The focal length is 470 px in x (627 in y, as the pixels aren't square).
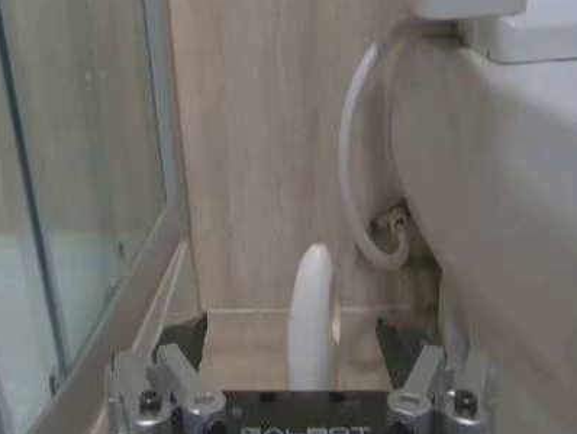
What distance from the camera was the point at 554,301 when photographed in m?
0.319

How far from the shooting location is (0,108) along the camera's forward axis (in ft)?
1.572

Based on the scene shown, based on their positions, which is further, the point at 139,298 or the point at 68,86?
the point at 139,298

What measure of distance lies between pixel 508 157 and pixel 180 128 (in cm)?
54.3

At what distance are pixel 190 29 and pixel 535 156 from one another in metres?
0.553

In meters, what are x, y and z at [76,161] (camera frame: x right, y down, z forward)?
(-0.282, -0.055, 0.611)

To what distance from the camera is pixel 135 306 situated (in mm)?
738

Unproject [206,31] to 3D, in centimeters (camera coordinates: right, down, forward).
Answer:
(-13.1, -21.8, 72.6)

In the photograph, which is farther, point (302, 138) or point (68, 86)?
point (302, 138)

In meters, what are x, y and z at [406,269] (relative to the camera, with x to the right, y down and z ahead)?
(0.196, 0.065, 0.808)

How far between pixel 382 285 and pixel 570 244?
20.59 inches

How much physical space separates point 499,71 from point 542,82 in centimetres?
3.8

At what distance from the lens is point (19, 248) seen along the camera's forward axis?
1.674 ft

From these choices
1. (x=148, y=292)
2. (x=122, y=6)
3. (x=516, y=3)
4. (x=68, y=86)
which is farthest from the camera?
(x=148, y=292)

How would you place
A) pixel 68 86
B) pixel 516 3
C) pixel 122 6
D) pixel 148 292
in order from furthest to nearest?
pixel 148 292 > pixel 122 6 > pixel 68 86 > pixel 516 3

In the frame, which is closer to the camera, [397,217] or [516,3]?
[516,3]

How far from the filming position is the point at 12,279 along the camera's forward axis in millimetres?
493

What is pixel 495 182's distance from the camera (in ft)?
1.187

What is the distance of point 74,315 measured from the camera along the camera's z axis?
596 mm

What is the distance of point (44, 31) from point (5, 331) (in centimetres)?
26.3

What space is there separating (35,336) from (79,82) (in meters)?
0.264

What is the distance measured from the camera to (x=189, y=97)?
2.456 ft

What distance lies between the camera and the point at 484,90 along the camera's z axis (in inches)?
14.30
